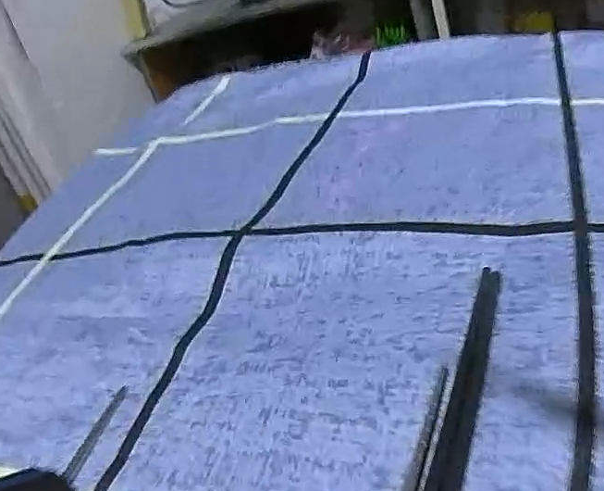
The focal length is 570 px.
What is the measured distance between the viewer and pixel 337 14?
4.051ft

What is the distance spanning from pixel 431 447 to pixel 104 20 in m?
1.356

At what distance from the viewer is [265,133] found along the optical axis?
16.33 inches

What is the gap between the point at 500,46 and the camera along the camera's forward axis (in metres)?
0.438

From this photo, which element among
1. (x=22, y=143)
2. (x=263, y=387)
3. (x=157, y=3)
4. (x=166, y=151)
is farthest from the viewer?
(x=157, y=3)

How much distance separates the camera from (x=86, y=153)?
1.264 meters

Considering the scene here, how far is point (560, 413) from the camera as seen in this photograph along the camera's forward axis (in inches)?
6.15

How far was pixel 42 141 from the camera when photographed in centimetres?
119.5

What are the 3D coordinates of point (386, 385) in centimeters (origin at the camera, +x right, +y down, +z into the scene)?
(2.9, 4.7, 18.9)

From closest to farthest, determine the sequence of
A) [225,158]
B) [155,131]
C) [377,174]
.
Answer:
1. [377,174]
2. [225,158]
3. [155,131]

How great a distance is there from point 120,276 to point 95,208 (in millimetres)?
122

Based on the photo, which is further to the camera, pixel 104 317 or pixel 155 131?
pixel 155 131

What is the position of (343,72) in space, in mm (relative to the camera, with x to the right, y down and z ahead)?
(34, -152, 481)

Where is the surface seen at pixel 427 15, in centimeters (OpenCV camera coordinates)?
(24.5, -48.4, 109.0)

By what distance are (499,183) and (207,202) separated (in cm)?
17.1

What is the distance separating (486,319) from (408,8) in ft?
3.550

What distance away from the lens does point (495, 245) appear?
23.1cm

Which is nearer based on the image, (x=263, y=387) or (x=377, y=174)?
(x=263, y=387)

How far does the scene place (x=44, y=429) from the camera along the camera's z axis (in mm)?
225

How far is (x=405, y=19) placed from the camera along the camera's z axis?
1143 millimetres

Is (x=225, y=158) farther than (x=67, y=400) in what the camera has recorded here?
Yes

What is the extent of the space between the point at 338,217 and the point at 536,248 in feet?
0.330

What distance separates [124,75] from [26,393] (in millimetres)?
1225
